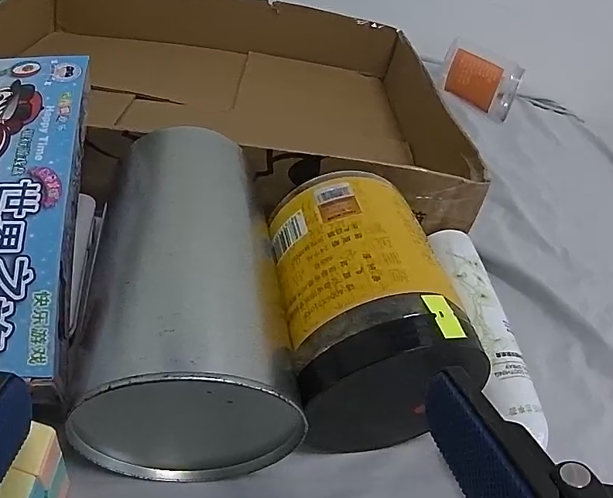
[request] Depth reading at the surface at (x=409, y=384) in m? Reply in plain English.
[reply] Relative to the camera, the surface at (x=409, y=384) sits at a depth of 0.155 m.
[request] Depth reading at the surface at (x=392, y=250) in m? Reply in plain English.
[reply] Relative to the camera, the surface at (x=392, y=250) sits at a depth of 0.173 m.
[request] Depth reading at the surface at (x=255, y=72) in m? Reply in plain English.
[reply] Relative to the camera, the surface at (x=255, y=72) sits at a depth of 0.483 m.
[request] Depth reading at the surface at (x=132, y=401) in m? Reply in plain English.
[reply] Relative to the camera, the surface at (x=132, y=401) sits at a depth of 0.126 m.
[request] Depth reading at the surface at (x=231, y=490) in m? Reply in plain English.
[reply] Relative to the camera, the surface at (x=231, y=490) sits at a depth of 0.158 m.
[request] Depth reading at the surface at (x=339, y=147) in m? Reply in plain English.
[reply] Relative to the camera, the surface at (x=339, y=147) sits at a depth of 0.385 m.
